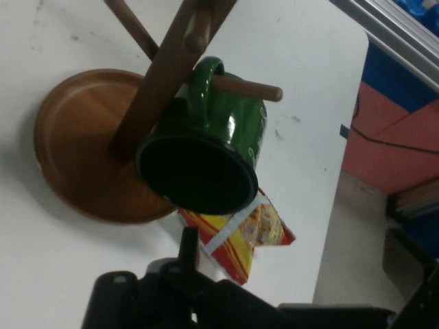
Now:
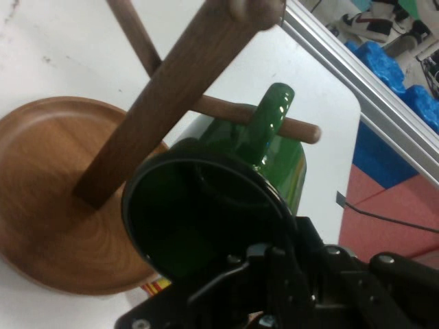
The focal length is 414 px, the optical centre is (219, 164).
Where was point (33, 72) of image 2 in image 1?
[66, 51]
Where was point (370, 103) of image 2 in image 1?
[387, 31]
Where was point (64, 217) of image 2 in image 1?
[105, 167]
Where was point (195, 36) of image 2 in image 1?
[176, 33]
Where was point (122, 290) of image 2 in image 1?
[155, 218]
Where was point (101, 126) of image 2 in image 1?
[125, 91]
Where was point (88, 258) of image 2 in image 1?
[126, 197]
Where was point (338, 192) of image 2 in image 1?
[342, 125]
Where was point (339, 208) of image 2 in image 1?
[342, 140]
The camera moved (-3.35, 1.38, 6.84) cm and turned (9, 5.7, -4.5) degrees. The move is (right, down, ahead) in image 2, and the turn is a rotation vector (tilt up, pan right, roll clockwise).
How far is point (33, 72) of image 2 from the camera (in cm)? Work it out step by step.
Same point in image 1: (66, 51)
Lens distortion: small
With the camera's turn undone = (66, 51) rotated by (-9, -5.7, 4.5) degrees = (30, 102)
Shift in y = 102 - 72 = 30 px
Pixels from centre = 102 - 164 = -62 px
Depth = (focal length * move down - pixels from centre * move ahead) / shift = (414 * 1.38 - (-62) * 6.84) / 30 = (571.32 - (-424.08)) / 30 = 995.4 / 30 = 33.2 cm
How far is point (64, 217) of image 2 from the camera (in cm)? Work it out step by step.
Same point in image 1: (105, 167)
Lens distortion: small
With the camera's turn undone = (105, 167) rotated by (-9, -5.7, 4.5) degrees = (55, 223)
Shift in x = 55 - 64 = -9 px, too small to triangulate
Depth by eye ~ 28.2 cm
